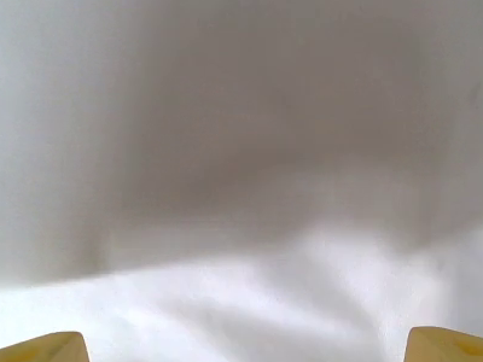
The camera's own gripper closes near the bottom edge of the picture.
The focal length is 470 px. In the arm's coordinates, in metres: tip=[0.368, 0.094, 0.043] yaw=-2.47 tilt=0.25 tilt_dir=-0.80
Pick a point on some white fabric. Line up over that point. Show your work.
White fabric: at (239, 133)
Going straight down, the gripper lands at: (248, 282)
Error right in the picture ≈ -0.001 m
Error up in the picture ≈ 0.040 m
Picture right, in the arm's axes = (cos(yaw), sin(yaw)) = (cos(-2.47), sin(-2.47)) = (-0.783, -0.622)
Picture up, in the arm's axes = (-sin(yaw), cos(yaw)) = (0.622, -0.783)
Move = error right · picture right + error up · picture up = -0.001 · (-0.783, -0.622) + 0.040 · (0.622, -0.783) = (0.026, -0.031) m
Target = tip + move = (0.368, 0.094) + (0.026, -0.031) = (0.394, 0.063) m
Distance to move = √(0.026² + (-0.031)²) = 0.040 m
Lined up to begin with (within 0.02 m)? 0.040 ≥ 0.02, so no
